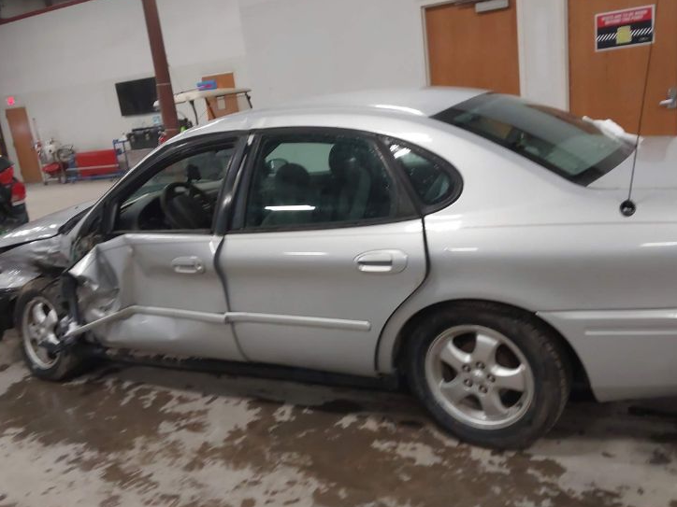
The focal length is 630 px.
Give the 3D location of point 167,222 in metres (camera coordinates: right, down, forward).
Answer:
(-0.90, -0.16, 3.32)

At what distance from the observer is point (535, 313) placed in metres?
2.38

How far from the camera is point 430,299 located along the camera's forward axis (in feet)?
8.29

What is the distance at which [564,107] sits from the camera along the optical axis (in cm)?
624

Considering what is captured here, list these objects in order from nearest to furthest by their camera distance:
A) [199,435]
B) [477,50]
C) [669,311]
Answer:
1. [669,311]
2. [199,435]
3. [477,50]

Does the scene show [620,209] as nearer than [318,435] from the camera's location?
Yes

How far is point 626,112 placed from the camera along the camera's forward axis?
596cm

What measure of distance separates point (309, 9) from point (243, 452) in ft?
18.4

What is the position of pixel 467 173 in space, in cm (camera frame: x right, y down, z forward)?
(51, -32, 250)

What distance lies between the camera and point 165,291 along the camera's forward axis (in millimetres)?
3252

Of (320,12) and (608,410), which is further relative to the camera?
(320,12)

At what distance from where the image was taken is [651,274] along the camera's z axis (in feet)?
7.10

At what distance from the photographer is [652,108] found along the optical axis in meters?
5.79

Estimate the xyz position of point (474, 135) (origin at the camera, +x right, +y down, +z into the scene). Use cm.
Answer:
(56, -49, 260)

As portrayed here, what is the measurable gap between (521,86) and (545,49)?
418 mm

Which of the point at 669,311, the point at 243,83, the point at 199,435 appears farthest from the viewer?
the point at 243,83

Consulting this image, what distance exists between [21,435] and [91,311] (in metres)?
0.75

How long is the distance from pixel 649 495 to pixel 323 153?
191 centimetres

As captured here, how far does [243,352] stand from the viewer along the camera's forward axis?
3.13 meters

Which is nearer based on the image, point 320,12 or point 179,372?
point 179,372

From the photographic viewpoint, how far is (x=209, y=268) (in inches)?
119

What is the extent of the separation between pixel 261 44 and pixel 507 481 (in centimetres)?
640

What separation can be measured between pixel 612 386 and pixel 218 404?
6.72 ft
